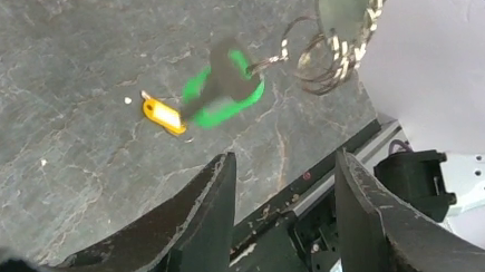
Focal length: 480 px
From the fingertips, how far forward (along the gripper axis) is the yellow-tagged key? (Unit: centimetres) ~20 cm
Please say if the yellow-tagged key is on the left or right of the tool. left
